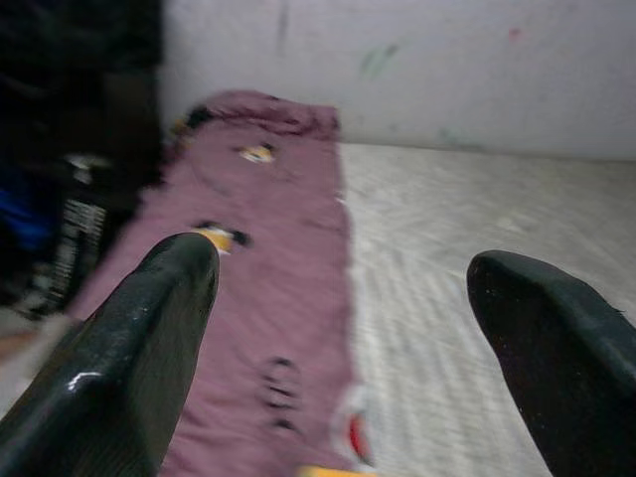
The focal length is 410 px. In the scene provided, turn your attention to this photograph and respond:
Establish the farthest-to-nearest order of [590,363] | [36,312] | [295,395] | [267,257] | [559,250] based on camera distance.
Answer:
[36,312] > [559,250] > [267,257] > [295,395] > [590,363]

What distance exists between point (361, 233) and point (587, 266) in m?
0.46

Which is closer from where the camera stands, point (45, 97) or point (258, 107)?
point (45, 97)

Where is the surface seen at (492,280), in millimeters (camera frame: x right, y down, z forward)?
(38, 10, 89)

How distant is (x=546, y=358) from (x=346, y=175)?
1068mm

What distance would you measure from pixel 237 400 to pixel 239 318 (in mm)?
143

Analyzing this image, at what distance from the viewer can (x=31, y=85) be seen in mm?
874

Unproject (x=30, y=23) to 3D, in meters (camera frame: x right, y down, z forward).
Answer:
(-0.591, -0.437, 0.821)

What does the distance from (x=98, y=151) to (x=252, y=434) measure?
888 mm

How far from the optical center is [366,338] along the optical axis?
0.59m

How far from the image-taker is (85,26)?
0.84 meters

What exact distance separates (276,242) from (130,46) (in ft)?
1.86

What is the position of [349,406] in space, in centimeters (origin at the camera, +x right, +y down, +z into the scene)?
(3.2, 19.3, 45.8)

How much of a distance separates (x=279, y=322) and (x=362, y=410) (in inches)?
6.59

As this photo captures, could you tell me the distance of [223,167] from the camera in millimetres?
1012

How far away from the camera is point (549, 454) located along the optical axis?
0.07m

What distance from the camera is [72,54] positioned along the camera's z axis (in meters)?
0.85

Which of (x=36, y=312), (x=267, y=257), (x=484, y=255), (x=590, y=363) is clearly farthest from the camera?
(x=36, y=312)

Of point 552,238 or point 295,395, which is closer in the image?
point 295,395

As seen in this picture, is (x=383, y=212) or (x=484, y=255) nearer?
(x=484, y=255)

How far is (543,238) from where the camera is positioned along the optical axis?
0.90 m

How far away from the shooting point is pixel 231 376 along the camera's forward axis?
476mm

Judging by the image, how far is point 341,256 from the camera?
0.73 meters
